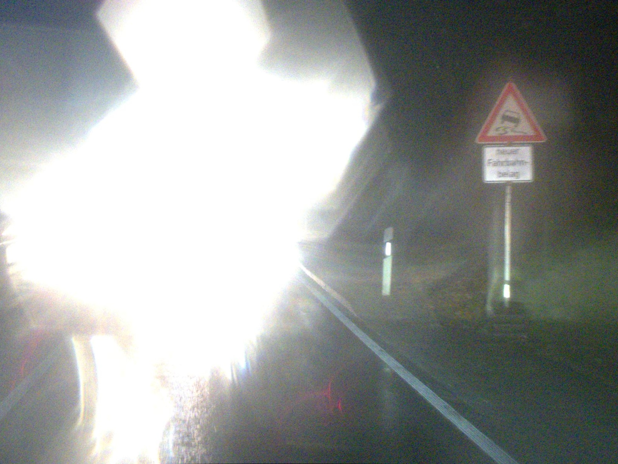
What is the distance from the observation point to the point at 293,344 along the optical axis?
49931 millimetres

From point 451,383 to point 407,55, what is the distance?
21.6m

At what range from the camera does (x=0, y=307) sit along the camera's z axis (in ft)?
67.4

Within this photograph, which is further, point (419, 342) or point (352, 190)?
point (352, 190)

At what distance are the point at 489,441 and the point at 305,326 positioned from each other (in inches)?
1613

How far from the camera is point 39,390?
11363 mm

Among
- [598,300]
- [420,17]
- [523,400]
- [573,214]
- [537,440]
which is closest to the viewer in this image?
[537,440]

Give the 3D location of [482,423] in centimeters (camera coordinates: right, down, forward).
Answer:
(127, 139, 973)

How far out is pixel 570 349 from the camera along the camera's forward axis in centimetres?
1472

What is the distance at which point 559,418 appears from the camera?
9882mm

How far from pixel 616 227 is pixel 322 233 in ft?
109

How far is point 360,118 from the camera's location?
49.6 meters

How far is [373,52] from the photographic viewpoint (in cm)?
4805

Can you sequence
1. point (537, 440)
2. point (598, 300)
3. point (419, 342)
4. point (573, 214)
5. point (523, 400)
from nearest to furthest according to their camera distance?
point (537, 440)
point (523, 400)
point (419, 342)
point (598, 300)
point (573, 214)

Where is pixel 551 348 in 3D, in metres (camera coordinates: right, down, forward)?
(2.69, 1.29, 14.73)

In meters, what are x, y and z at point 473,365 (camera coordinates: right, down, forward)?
(1.60, 1.30, 12.97)

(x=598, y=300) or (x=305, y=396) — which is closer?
(x=598, y=300)

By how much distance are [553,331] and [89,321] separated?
19.8 feet

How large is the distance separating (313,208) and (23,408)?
3952 cm

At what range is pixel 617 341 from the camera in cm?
1568

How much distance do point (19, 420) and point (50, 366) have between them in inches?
127

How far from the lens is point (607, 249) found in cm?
1670

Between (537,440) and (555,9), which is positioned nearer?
(537,440)
